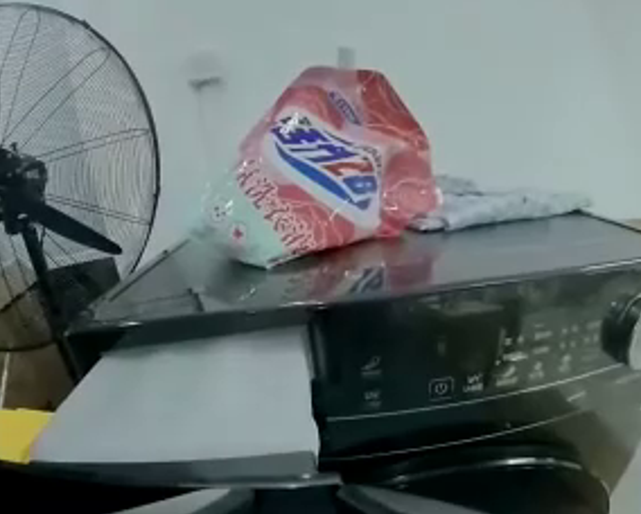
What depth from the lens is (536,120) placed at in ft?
3.226

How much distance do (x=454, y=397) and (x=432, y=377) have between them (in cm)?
2.9

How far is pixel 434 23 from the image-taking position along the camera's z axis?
0.892 meters

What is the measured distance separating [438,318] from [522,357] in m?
0.083

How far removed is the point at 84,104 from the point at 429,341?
0.873 m

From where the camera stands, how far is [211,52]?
86.0 centimetres

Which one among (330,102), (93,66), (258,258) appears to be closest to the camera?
(258,258)

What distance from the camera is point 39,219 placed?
63.6 centimetres

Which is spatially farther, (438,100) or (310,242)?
(438,100)

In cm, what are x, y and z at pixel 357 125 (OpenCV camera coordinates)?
(4.2, -14.9, 38.1)

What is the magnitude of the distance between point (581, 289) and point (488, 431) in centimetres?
13.8

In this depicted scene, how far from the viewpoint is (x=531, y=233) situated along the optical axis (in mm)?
336

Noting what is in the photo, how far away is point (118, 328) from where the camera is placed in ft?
0.785

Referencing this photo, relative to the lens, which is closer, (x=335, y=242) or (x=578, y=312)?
(x=578, y=312)

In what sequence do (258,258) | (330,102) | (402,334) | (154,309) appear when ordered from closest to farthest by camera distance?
(402,334) → (154,309) → (258,258) → (330,102)

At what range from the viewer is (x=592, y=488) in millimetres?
243

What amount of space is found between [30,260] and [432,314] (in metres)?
0.933

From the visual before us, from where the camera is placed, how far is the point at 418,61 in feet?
3.010

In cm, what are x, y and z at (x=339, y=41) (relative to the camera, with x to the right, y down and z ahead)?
(5.6, -59.1, 88.6)

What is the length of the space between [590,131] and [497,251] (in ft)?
3.747

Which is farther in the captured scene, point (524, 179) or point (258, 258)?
point (524, 179)

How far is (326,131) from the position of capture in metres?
0.373

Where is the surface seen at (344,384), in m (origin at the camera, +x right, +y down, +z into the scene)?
(0.018, 0.090, 0.230)
